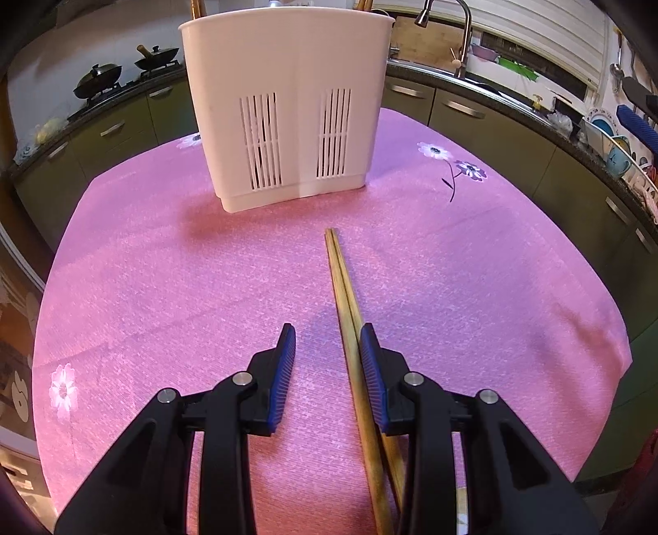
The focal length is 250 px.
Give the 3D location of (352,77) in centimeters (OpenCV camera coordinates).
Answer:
(1.8, -13.3, 13.7)

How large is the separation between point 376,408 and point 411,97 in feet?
2.81

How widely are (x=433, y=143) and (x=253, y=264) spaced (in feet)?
1.04

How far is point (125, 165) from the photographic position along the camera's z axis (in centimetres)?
28.0

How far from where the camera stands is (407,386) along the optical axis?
0.07 metres

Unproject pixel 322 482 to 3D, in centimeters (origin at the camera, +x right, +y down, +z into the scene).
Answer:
(-0.2, 9.9, 8.8)

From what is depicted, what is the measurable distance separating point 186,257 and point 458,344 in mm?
196

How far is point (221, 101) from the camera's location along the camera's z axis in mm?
124

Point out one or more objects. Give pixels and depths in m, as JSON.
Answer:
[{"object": "desk", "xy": [164, 255], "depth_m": 0.170}, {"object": "white slotted plastic utensil holder", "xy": [283, 107], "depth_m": 0.143}]

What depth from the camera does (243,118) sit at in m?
0.14

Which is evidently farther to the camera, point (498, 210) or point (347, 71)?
point (498, 210)

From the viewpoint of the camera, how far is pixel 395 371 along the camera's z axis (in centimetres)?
8.2

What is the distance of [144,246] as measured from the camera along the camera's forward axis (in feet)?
0.57

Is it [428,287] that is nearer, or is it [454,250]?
[428,287]

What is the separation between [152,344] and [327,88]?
20.1 cm

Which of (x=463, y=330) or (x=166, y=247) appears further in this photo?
(x=166, y=247)

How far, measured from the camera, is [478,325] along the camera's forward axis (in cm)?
14.3

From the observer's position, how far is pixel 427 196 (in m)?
0.23
